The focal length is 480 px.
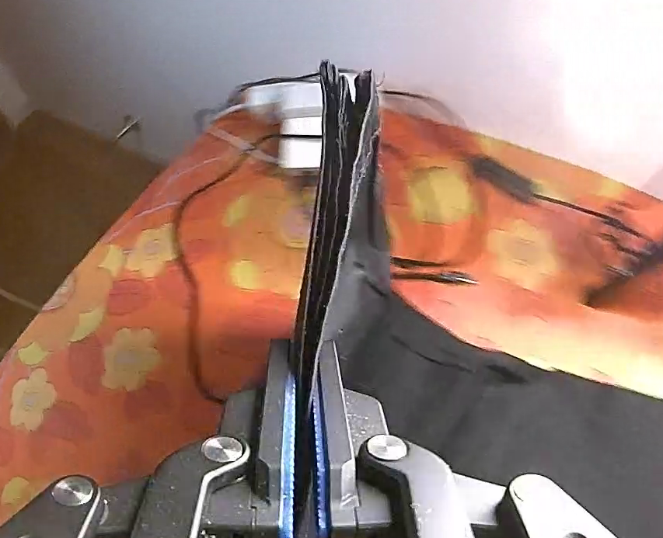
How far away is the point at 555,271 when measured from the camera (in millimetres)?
363

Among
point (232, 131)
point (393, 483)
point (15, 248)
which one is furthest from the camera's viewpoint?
point (15, 248)

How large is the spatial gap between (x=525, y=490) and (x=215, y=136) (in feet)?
1.771

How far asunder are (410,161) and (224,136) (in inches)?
8.90

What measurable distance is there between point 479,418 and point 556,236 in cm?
17.2

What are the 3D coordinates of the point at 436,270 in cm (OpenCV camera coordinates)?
(8.5, 0.2, 38.5)

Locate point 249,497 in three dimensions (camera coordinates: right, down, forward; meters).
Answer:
(-0.013, 0.038, 0.072)

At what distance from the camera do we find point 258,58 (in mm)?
542

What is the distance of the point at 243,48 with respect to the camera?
54.0 cm

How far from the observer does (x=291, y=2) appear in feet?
1.427

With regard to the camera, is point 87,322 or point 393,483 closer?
point 393,483

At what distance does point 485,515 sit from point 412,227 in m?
0.354

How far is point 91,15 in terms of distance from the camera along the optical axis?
65.0cm

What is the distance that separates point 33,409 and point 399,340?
1.125ft

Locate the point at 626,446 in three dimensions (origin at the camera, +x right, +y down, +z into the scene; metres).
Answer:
(0.206, 0.126, 0.271)

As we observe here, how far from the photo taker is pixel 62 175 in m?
1.146

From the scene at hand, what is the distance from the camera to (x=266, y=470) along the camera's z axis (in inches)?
2.99

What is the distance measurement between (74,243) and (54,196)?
0.214m

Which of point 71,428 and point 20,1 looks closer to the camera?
point 71,428

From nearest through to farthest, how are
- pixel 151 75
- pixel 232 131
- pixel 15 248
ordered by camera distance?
1. pixel 232 131
2. pixel 151 75
3. pixel 15 248

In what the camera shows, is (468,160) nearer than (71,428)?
No

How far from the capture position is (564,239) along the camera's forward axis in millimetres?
377

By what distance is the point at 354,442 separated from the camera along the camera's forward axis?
0.084 m
